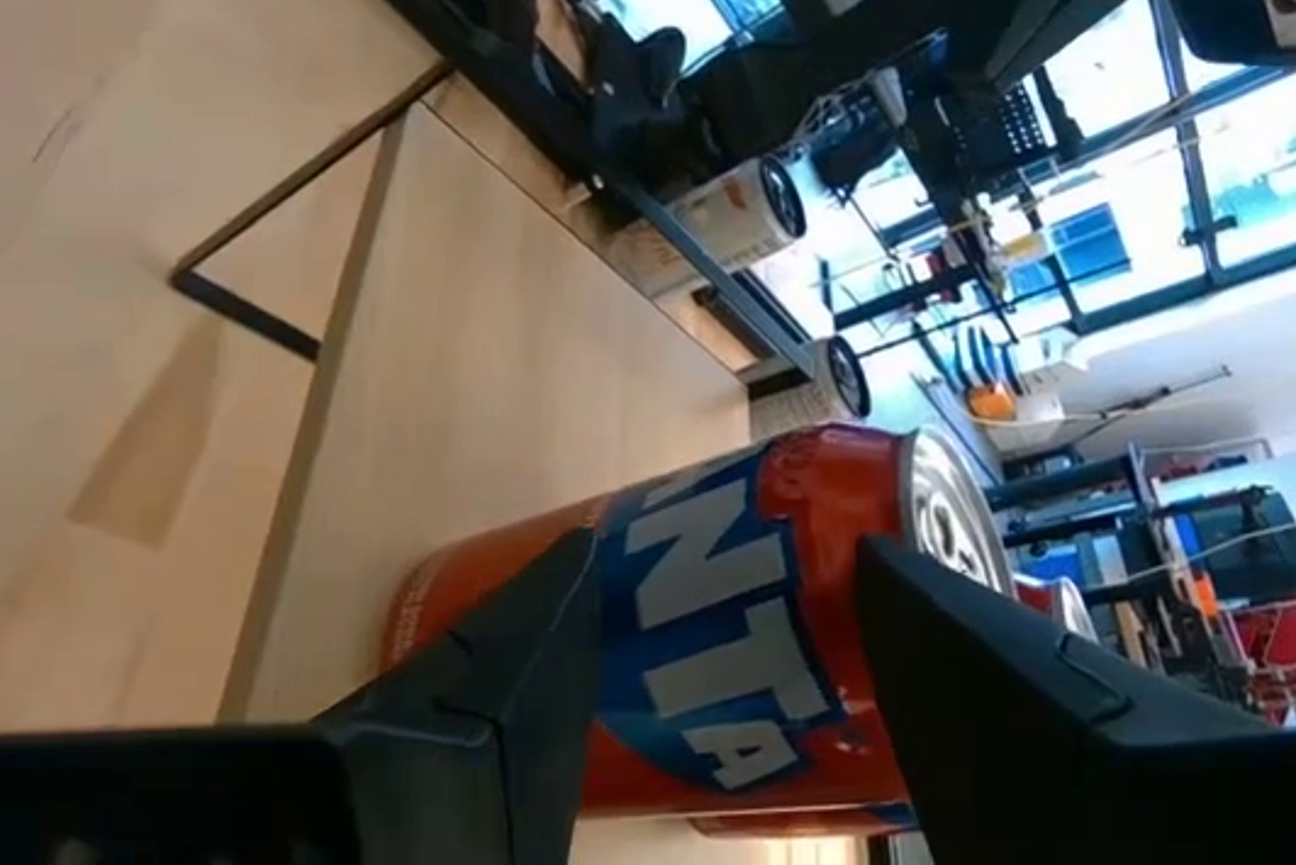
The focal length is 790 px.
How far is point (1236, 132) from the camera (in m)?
4.008
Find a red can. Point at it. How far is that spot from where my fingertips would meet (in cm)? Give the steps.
Where the fingertips would meet: pixel (751, 561), depth ~ 10.9 cm
Red can: pixel (739, 720), depth ~ 12.2 cm
Forward = object depth - fingertip depth = 12.2 - 10.9 = 1.3 cm
Right of the fingertips ~ -0.1 cm
Down from the fingertips ~ 2.7 cm
Total distance = sqrt(forward**2 + right**2 + down**2) = sqrt(1.3**2 + (-0.1)**2 + 2.7**2) = 3.0 cm
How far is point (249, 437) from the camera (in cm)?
31.9
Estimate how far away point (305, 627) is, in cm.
16.3
